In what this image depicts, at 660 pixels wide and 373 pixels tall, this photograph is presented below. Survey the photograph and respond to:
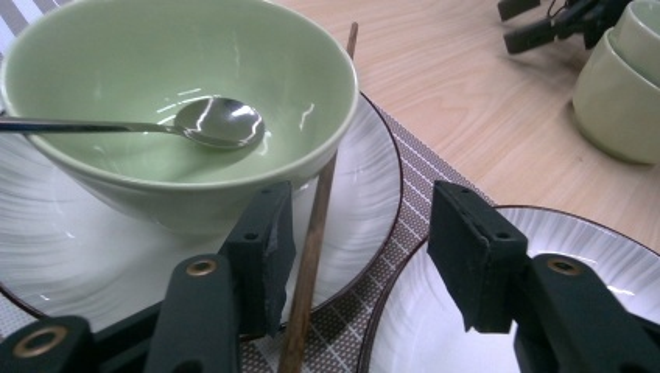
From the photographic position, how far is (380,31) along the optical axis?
323 mm

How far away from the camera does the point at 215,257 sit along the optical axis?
0.070 meters

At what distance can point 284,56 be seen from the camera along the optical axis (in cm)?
17.4

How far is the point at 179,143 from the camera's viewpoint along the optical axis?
0.174 m

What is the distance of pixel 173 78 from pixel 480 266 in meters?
0.167

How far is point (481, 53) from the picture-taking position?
0.336 meters

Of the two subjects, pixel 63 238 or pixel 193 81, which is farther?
pixel 193 81

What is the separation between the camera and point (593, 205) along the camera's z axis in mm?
231

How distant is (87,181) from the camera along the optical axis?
96mm

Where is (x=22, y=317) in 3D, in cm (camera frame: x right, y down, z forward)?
(-11.9, 5.1, 13.0)

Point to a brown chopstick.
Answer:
(312, 240)

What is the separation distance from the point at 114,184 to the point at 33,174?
0.302 feet

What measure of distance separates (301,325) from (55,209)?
4.98 inches

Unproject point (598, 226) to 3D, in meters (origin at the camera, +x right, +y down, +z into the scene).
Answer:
(0.128, 0.019, 0.159)

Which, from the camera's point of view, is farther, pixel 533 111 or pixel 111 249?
pixel 533 111

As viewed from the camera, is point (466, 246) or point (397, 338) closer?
point (466, 246)

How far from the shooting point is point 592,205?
0.231m

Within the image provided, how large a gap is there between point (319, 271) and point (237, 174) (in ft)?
0.224
